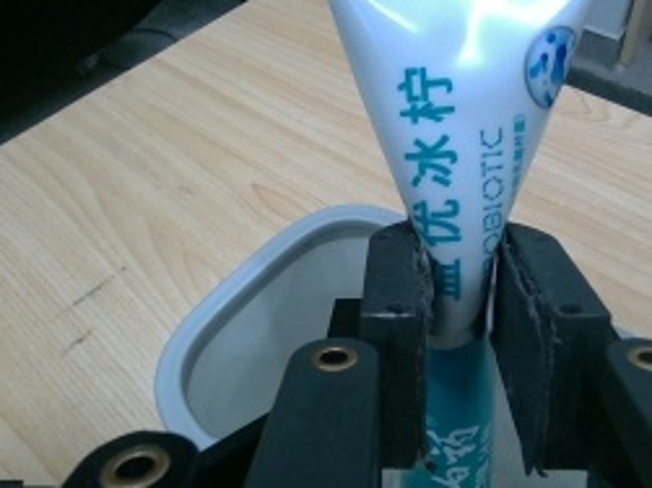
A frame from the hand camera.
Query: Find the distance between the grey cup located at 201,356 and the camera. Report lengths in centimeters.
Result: 14.7 centimeters.
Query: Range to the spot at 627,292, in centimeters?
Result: 25.0 centimeters.
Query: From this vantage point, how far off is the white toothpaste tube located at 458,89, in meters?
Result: 0.074 meters.
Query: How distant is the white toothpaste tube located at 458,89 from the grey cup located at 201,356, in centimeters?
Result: 10.0 centimeters.
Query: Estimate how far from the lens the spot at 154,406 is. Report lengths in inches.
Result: 10.0 inches.
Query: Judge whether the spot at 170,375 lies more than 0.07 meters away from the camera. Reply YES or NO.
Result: YES.
